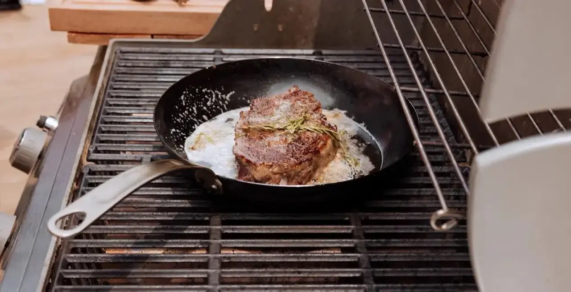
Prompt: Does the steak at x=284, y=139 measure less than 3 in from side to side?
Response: nope

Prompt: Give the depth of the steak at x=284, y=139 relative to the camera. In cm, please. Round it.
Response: 77 cm

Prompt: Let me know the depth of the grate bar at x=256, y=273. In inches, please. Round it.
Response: 26 in

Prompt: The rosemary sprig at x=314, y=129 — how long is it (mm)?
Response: 124 mm

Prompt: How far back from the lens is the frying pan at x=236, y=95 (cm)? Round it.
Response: 91 cm

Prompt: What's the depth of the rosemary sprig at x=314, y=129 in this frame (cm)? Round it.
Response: 78 cm

